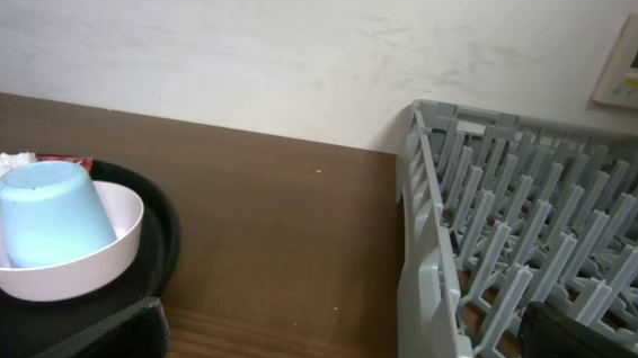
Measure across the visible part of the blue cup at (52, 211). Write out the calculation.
Actual size ≈ 7.7 cm
Edges: (39, 162), (66, 261)
Size in the image = √((66 − 39)² + (261 − 162)²) = 103 px
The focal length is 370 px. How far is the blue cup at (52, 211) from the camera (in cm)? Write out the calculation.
Distance from the camera = focal length × actual size ÷ size in the image = 370 × 7.7 ÷ 103 = 27.7 cm
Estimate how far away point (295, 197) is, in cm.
46.4
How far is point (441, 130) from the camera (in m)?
0.55
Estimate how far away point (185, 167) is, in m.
0.49
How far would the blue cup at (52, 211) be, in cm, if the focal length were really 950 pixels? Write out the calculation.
Distance from the camera = focal length × actual size ÷ size in the image = 950 × 7.7 ÷ 103 = 71.0 cm
